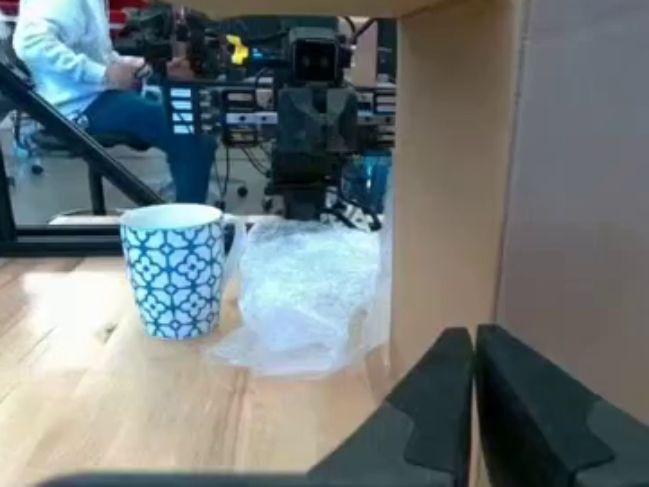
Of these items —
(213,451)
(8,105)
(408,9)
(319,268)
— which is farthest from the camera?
(8,105)

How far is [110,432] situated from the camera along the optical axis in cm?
39.3

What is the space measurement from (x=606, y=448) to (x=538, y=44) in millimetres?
132

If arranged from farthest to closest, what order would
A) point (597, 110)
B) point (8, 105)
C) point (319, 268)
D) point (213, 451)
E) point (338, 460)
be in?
point (8, 105) > point (319, 268) > point (213, 451) > point (597, 110) > point (338, 460)

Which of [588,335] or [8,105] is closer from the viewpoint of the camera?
[588,335]

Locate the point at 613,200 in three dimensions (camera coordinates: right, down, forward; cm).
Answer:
(8.9, -1.3, 16.8)

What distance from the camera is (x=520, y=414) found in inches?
2.79

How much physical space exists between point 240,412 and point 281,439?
0.146 feet

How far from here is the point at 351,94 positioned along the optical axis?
588 millimetres

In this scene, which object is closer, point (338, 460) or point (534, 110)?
point (338, 460)

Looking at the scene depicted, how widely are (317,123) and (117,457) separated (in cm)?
34.0

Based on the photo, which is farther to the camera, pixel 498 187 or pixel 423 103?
pixel 423 103

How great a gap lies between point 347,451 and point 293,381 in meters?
0.387

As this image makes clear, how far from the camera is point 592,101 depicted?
0.530 feet

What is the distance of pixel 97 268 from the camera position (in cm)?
67.2

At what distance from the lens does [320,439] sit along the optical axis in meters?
0.371

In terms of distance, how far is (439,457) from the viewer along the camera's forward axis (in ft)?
0.193

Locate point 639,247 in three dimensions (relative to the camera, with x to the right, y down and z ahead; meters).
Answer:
(0.099, 0.001, 0.171)

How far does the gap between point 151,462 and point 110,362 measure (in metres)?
0.140

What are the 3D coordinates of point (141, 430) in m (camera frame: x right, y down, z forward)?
(-0.115, 0.120, 0.393)

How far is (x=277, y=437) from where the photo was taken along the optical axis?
375 mm

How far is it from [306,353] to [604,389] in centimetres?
30.9

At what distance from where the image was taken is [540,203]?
172mm
